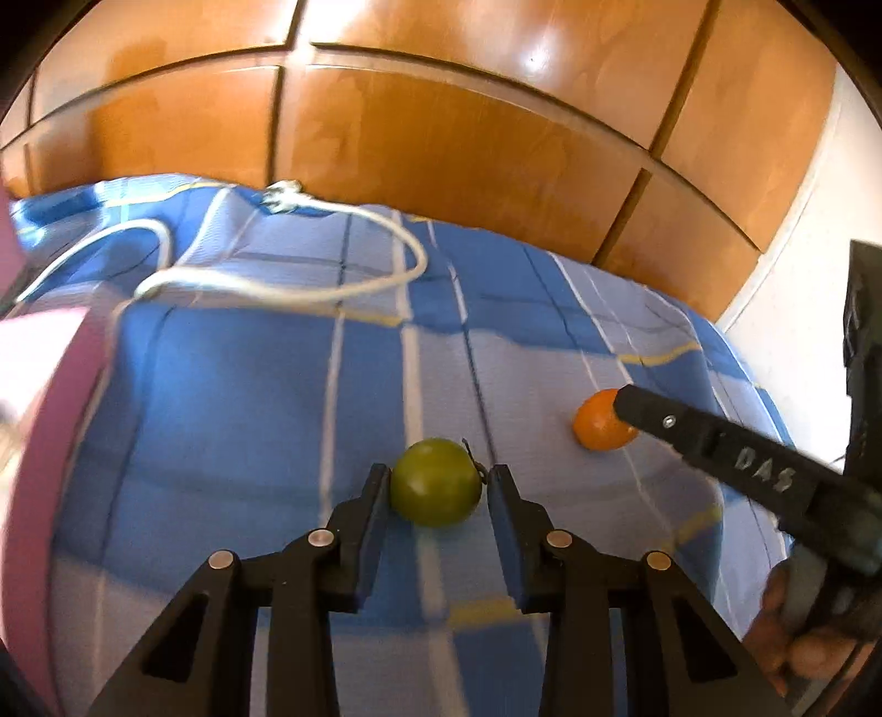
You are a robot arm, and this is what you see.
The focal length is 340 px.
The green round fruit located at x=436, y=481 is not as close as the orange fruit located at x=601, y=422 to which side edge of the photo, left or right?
right
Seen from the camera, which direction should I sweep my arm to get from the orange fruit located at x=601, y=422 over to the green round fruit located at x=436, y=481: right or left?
left
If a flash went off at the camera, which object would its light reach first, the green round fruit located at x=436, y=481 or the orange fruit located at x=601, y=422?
the green round fruit
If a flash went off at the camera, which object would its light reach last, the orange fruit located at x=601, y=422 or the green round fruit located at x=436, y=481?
the orange fruit
